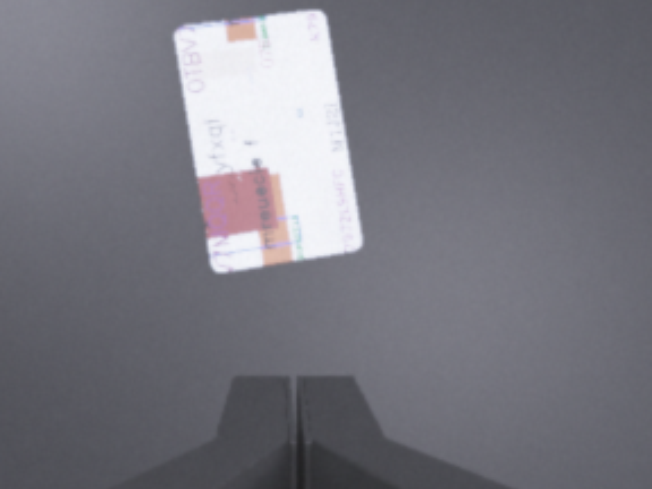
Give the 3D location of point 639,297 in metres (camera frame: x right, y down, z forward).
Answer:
(0.116, 0.020, 0.355)

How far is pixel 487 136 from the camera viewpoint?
1.122 feet

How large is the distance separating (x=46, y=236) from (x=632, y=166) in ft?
0.71

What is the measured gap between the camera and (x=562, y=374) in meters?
0.35

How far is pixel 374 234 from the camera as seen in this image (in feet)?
1.08

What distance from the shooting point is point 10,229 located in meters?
0.30

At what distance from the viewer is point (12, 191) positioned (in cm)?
29.9

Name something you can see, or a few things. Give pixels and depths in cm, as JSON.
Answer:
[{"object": "card", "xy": [268, 139], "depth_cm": 32.1}]

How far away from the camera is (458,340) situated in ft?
1.10

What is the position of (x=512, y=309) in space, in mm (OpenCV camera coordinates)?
(67, 23, 342)

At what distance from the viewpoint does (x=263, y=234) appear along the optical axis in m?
0.32

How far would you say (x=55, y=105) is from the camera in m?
0.30

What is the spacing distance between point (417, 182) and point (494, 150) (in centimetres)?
3.2
